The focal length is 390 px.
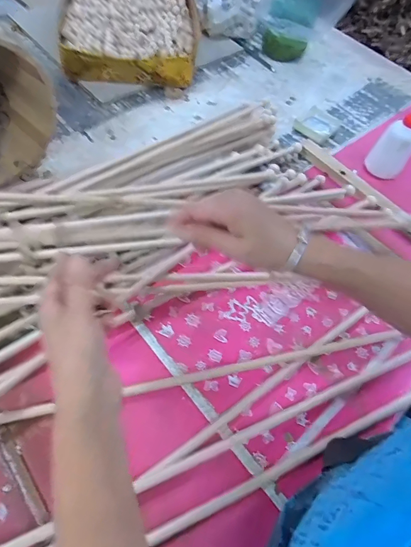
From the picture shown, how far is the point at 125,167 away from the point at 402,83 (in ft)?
2.368

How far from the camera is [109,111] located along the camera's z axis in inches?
27.98

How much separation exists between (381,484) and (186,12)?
0.968m

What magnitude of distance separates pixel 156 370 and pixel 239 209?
8.94 inches

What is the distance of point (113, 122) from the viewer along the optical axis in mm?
698

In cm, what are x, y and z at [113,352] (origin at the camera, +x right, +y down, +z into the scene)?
(-11.7, 9.6, 48.6)

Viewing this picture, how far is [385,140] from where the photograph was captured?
0.655 m

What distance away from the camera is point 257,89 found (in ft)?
2.699

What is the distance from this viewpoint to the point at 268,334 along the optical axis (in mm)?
525

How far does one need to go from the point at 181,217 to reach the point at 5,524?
1.107 feet

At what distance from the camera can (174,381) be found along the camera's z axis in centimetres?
46.4

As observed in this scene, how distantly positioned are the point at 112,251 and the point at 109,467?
0.288m

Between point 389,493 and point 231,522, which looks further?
point 231,522

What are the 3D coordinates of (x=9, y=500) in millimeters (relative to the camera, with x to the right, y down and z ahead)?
(-194, 221, 386)

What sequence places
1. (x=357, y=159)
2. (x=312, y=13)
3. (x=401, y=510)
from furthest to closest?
(x=312, y=13), (x=357, y=159), (x=401, y=510)

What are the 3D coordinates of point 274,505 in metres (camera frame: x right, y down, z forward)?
(0.069, 0.237, 0.420)

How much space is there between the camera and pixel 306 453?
447 mm

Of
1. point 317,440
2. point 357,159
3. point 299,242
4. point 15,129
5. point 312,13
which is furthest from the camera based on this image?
point 312,13

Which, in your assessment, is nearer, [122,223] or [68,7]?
[122,223]

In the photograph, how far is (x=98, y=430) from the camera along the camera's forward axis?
291mm

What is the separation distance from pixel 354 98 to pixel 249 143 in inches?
12.83

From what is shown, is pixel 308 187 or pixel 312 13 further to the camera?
pixel 312 13

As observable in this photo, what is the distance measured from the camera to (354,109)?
0.813m
